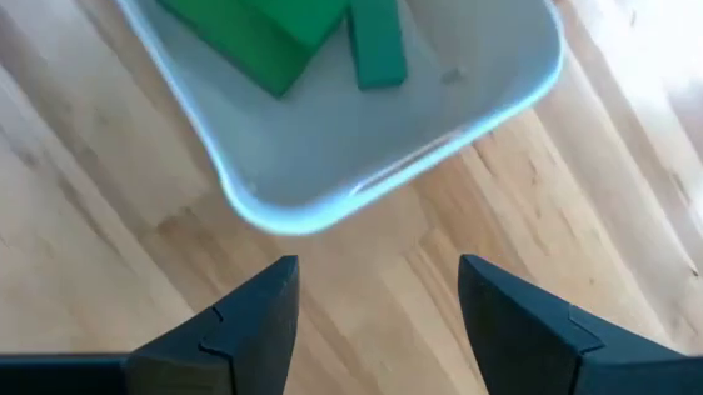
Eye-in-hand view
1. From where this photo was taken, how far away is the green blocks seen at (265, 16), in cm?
19.3 centimetres
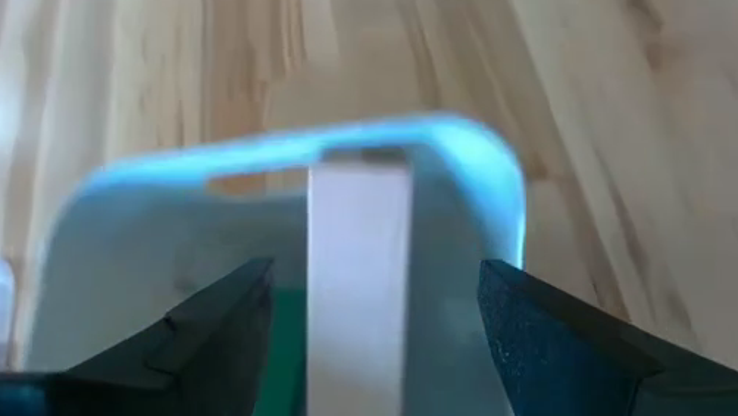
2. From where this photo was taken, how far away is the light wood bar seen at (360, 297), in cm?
10.5 centimetres
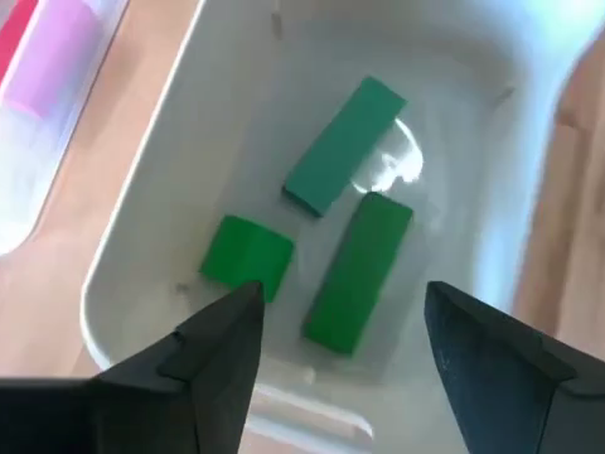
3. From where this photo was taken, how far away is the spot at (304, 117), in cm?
21.4 centimetres
